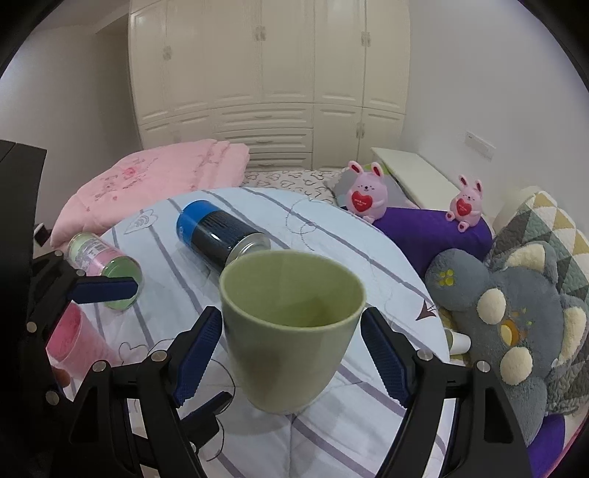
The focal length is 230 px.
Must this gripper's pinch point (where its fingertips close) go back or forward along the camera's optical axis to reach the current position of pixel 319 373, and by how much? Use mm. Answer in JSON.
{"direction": "back", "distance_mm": 30}

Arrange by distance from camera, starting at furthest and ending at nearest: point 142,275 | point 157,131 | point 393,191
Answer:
1. point 157,131
2. point 393,191
3. point 142,275

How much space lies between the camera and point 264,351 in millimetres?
90

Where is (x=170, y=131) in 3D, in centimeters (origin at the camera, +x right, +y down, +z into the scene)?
(-105.0, -106.5, 159.4)

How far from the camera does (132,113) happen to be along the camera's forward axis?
234.6 centimetres

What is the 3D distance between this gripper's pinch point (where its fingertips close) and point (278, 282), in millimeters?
24

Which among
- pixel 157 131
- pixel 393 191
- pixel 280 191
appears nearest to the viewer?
pixel 280 191

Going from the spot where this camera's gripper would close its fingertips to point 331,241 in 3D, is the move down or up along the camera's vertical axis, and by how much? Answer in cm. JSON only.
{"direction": "up", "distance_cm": 5.1}

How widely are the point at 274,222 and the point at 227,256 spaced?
0.439ft

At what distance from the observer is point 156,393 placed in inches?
2.09

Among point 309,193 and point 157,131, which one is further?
point 157,131

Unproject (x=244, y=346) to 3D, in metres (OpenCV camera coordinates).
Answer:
(-0.021, 0.042, 0.095)

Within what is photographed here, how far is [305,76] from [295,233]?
1661 mm

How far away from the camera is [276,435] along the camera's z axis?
130 mm

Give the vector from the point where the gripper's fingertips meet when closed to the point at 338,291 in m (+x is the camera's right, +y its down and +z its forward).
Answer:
(0.027, -0.013, 0.003)

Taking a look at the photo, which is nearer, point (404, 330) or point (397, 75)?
point (404, 330)

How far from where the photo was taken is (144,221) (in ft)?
1.101

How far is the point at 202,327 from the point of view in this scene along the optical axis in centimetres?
9.1

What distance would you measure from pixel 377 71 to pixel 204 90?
137.1 cm

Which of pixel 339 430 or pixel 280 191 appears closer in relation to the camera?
pixel 339 430

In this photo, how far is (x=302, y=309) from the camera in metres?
0.149

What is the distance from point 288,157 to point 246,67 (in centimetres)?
85.9

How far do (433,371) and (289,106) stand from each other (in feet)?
6.135

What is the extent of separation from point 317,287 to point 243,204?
0.261 metres

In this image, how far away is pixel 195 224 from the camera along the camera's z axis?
0.234 m

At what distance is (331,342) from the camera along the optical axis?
0.290ft

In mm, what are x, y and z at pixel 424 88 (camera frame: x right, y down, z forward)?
(964, -1183, 1095)
